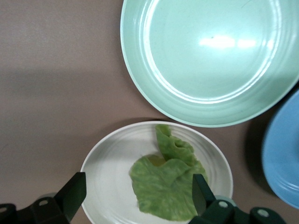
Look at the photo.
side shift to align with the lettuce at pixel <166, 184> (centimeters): right: 3.0
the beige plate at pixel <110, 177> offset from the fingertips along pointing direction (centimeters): 8.3
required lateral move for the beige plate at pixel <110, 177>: left
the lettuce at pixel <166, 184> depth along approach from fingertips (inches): 3.0
